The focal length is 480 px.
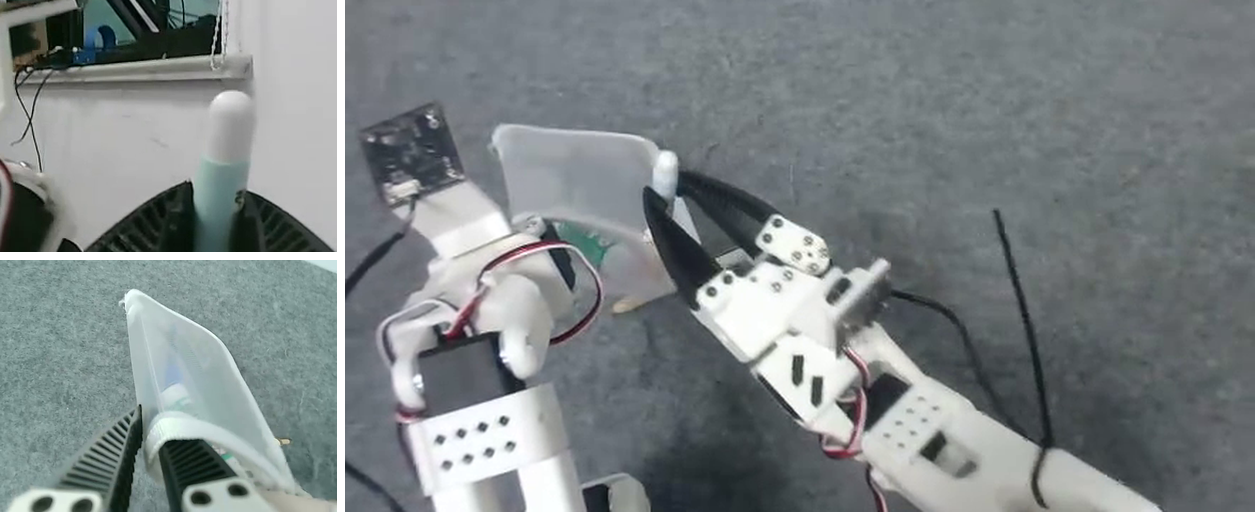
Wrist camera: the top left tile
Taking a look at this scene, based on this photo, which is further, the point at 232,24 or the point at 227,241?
the point at 232,24

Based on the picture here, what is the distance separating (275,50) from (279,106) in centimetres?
7.2

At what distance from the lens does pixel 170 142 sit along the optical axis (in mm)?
825

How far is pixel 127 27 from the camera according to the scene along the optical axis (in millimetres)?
1131

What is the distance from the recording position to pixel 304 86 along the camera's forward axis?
56.4 centimetres

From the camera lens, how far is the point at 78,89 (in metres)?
1.113

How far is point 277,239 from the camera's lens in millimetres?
104

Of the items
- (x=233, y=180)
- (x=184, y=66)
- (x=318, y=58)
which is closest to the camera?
(x=233, y=180)

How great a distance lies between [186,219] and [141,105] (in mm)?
777

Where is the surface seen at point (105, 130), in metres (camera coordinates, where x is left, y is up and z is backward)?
(0.127, -0.009, -1.023)

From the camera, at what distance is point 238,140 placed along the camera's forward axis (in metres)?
0.119

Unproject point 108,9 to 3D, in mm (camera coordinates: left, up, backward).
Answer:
(145, 288, -1212)

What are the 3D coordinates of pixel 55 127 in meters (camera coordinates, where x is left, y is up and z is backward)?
(0.275, -0.003, -1.255)

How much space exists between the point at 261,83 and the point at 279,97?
0.123 ft

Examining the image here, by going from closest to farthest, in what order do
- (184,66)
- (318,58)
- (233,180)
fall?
(233,180) < (318,58) < (184,66)

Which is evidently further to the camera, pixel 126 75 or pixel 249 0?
pixel 126 75

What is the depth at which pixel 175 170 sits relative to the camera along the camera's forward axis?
82.1 cm

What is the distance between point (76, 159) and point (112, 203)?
7.24 inches

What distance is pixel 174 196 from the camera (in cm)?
12.6

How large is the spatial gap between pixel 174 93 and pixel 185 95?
0.035m

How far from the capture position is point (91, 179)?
1104 millimetres

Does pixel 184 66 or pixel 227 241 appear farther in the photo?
pixel 184 66

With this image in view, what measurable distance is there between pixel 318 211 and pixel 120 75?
1.633 ft
